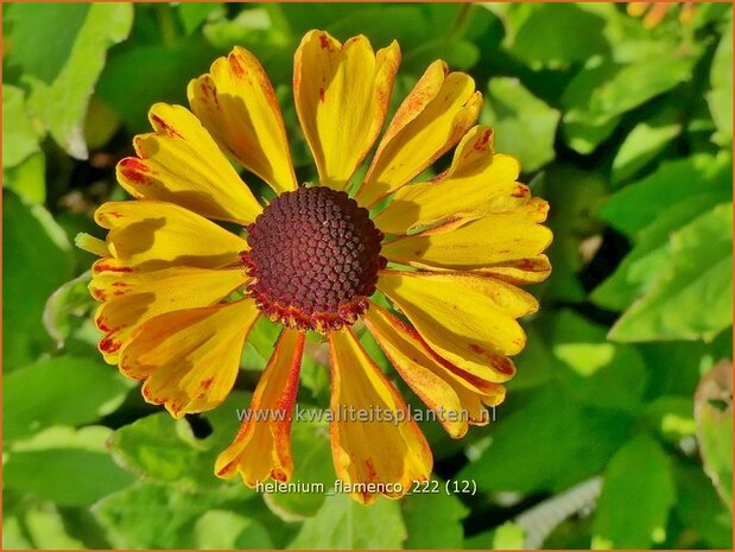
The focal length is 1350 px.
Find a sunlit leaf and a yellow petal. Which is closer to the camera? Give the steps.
Sunlit leaf: pixel (353, 526), depth ≈ 18.1 cm
Yellow petal: pixel (375, 435), depth ≈ 15.3 cm
Compare the depths: 15.3 < 18.1
Closer to the camera: yellow petal
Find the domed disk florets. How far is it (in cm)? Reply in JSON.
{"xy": [314, 259], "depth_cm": 15.3}
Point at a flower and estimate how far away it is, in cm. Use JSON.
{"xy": [321, 255], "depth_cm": 15.3}
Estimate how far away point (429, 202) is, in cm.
16.0
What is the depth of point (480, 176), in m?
0.153
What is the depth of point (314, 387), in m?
0.176
